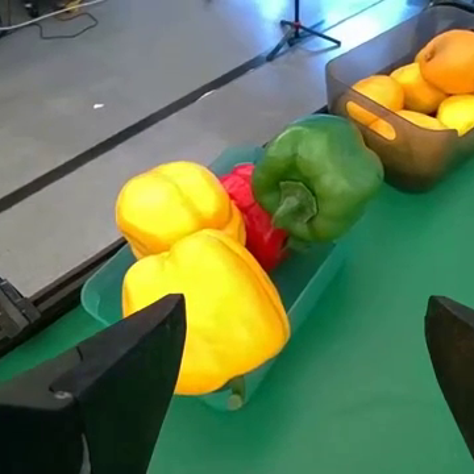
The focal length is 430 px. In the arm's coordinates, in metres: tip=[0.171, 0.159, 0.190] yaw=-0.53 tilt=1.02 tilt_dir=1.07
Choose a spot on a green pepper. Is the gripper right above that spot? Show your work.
Green pepper: at (319, 173)
Spot straight below the gripper: (302, 472)
Offset right in the image ≈ 0.015 m
Offset up in the image ≈ 0.133 m
Image right, in the arm's axes = (cos(yaw), sin(yaw)) = (cos(-0.53), sin(-0.53)) = (0.863, -0.506)
Image up, in the arm's axes = (-sin(yaw), cos(yaw)) = (0.506, 0.863)
Move = offset right × image right + offset up × image up = 0.015 × (0.863, -0.506) + 0.133 × (0.506, 0.863) = (0.080, 0.107) m
New position = tip + move = (0.171, 0.159) + (0.080, 0.107) = (0.251, 0.266) m
Length of the move = √(0.080² + 0.107²) = 0.134 m
Lined up (within 0.02 m)? 0.134 ≥ 0.02, so no
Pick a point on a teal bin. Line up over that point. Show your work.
Teal bin: at (298, 274)
Spot straight below the gripper: (302, 472)
Offset right in the image ≈ 0.003 m
Offset up in the image ≈ 0.142 m
Image right, in the arm's axes = (cos(yaw), sin(yaw)) = (cos(-0.53), sin(-0.53)) = (0.863, -0.506)
Image up, in the arm's axes = (-sin(yaw), cos(yaw)) = (0.506, 0.863)
Move = offset right × image right + offset up × image up = 0.003 × (0.863, -0.506) + 0.142 × (0.506, 0.863) = (0.074, 0.121) m
New position = tip + move = (0.171, 0.159) + (0.074, 0.121) = (0.245, 0.280) m
Length of the move = √(0.074² + 0.121²) = 0.142 m
Lined up before the move (within 0.02 m)? 0.142 ≥ 0.02, so no
